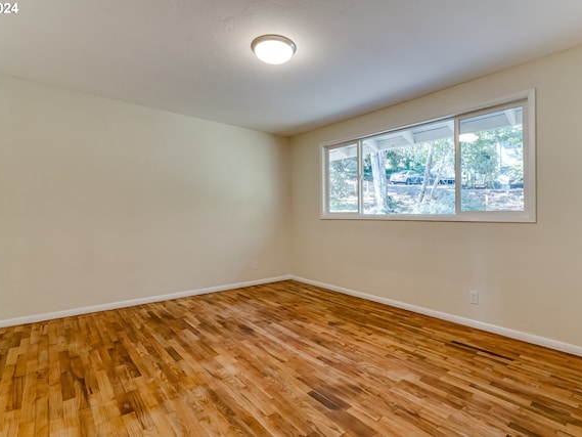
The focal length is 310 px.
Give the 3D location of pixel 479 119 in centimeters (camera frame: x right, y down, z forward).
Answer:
(189, -99, 303)

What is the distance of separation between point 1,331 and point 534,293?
4953mm

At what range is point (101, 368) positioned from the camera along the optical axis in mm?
2271

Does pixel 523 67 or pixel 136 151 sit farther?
pixel 136 151

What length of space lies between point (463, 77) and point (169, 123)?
3.50 metres

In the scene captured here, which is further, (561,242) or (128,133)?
(128,133)

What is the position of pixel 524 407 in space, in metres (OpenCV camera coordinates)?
(1.35, 1.09, 1.74)

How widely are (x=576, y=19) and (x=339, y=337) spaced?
9.82 feet

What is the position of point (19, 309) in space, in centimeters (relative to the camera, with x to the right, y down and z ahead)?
(-277, 93, 321)

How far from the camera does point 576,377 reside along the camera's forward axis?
2.06 meters

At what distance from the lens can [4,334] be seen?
117 inches

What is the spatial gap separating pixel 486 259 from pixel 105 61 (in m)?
3.97

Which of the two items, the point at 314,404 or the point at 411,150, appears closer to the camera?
the point at 314,404

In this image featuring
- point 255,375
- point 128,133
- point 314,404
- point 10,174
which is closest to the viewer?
point 314,404

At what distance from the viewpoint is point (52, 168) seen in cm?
337

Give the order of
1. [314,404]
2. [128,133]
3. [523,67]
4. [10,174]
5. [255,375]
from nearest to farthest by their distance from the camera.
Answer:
1. [314,404]
2. [255,375]
3. [523,67]
4. [10,174]
5. [128,133]

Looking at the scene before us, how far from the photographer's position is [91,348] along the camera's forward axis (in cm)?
263

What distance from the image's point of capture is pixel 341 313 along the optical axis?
349 centimetres

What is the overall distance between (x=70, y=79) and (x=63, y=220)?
4.83 feet

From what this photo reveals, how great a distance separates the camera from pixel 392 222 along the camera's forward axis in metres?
3.80

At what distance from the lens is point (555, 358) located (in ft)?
7.64

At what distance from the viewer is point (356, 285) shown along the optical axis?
4236 millimetres

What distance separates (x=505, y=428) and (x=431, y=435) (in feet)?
1.36
